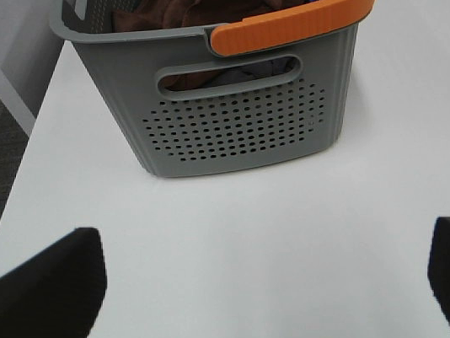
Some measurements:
[request] Can you tell if your hand is to the left of the grey basket at (x=240, y=136)?
[reply] no
[request] In the direction the gripper is pointing, would moving 60 cm leave the fingertips short of the grey basket at (x=240, y=136)?
[reply] no
